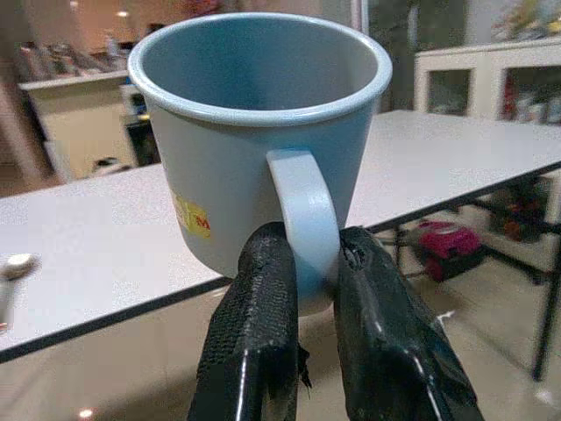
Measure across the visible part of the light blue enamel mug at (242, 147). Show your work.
Real span ≈ 6.6 cm
Endpoints: (151, 123), (355, 178)
Span in the image = √((355 - 151)² + (178 - 123)²) = 211 px
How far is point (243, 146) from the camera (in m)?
0.088
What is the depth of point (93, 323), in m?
0.366
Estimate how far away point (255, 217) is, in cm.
10.7
